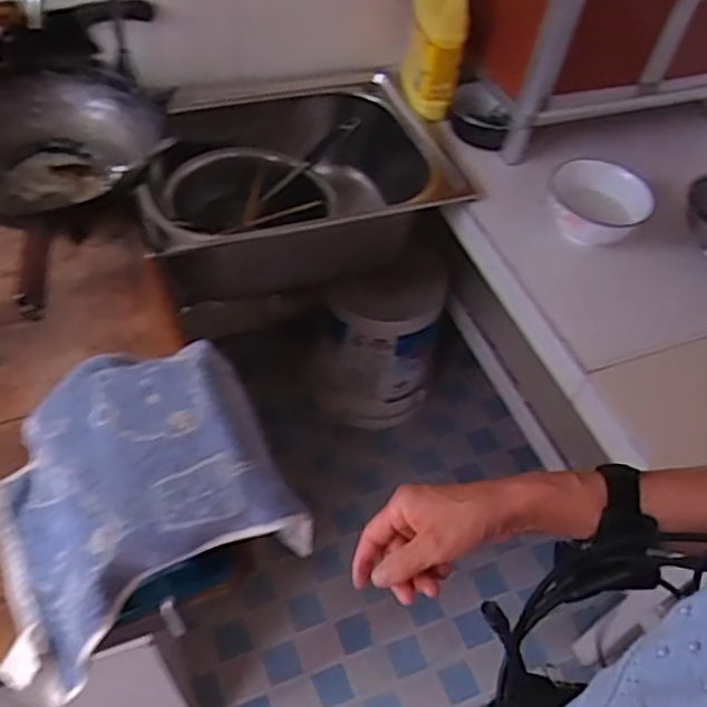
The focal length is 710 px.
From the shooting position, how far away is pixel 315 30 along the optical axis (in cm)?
124.3

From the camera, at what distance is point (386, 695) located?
1.309 meters

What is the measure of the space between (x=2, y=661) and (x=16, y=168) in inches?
26.51

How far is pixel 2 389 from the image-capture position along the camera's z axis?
81.2 cm

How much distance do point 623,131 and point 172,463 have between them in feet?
3.335

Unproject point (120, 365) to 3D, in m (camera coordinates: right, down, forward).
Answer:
(-0.224, 0.011, 0.684)

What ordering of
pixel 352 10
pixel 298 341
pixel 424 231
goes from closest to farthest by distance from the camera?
pixel 352 10, pixel 424 231, pixel 298 341

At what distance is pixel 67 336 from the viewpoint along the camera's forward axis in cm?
85.7

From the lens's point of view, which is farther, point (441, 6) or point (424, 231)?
point (424, 231)

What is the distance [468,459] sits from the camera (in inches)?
63.84

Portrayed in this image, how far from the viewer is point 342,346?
1.436m

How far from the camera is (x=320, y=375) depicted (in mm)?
1515

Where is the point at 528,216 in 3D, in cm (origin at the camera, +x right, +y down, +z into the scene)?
(26.8, -21.0, 109.1)

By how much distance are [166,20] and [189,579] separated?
0.881 meters

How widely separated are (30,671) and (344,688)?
0.797m

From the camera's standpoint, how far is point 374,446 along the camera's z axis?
64.12 inches

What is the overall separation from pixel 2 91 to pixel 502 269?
2.548ft

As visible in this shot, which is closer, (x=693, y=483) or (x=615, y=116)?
(x=693, y=483)

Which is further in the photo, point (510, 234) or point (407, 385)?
point (407, 385)

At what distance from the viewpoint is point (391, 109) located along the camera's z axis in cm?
125.2

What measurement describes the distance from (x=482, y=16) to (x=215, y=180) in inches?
20.82

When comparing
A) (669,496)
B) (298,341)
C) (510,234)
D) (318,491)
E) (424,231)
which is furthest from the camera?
(298,341)

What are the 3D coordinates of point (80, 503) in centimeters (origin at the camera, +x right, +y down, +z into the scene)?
(-23.4, 12.9, 61.0)
